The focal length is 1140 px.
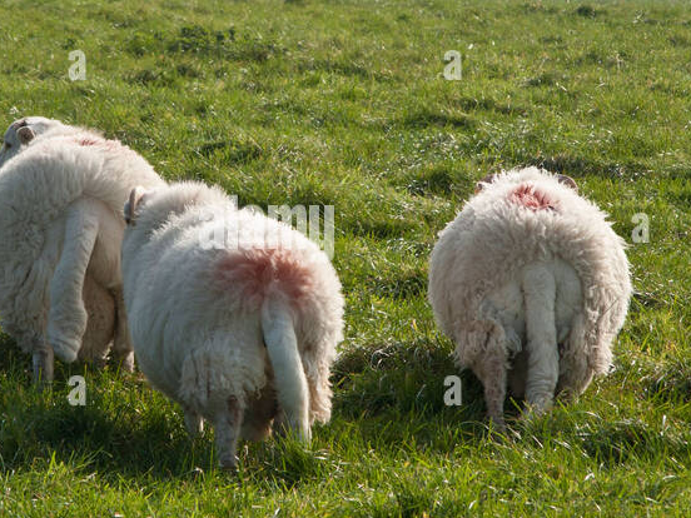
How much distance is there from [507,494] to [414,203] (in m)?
4.71

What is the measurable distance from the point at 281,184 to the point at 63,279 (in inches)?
132

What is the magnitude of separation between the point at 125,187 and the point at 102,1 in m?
11.5

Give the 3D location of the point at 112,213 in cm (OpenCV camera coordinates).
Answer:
(-135, -26, 654)

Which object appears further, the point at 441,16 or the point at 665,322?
the point at 441,16

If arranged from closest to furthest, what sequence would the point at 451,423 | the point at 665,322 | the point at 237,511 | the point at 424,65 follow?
the point at 237,511, the point at 451,423, the point at 665,322, the point at 424,65

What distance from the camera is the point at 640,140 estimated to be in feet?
36.3

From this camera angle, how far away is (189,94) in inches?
479

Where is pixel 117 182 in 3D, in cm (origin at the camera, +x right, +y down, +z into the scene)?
(-132, -44, 655)

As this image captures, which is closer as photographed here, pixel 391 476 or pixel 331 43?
pixel 391 476

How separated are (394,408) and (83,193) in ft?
7.14

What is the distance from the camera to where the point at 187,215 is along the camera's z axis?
5.86 m

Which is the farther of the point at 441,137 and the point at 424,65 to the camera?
the point at 424,65

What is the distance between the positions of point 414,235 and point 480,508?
4231 millimetres

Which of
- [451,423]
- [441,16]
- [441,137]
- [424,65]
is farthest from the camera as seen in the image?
[441,16]

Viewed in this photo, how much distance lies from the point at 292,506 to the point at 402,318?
105 inches

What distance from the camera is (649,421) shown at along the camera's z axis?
220 inches

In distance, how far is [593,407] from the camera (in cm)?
573

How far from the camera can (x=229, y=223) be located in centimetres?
553

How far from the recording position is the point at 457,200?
375 inches

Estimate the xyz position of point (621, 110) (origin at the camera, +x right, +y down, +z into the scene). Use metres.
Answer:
(2.87, -1.54, 12.22)

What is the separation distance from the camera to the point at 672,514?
4.54 metres

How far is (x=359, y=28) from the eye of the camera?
652 inches
